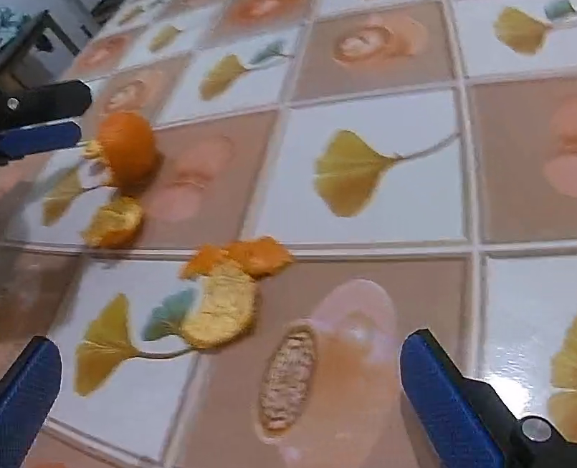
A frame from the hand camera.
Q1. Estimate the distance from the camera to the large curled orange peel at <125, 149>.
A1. I'd say 0.237 m.

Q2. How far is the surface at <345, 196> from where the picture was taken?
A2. 0.191 m or so.

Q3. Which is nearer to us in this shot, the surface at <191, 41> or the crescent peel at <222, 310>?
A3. I'd say the crescent peel at <222, 310>.

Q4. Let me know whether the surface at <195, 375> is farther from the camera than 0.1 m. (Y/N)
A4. Y

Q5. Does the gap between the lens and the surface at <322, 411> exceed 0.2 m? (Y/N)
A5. N

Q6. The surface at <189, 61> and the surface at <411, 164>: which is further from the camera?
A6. The surface at <189, 61> is deeper.

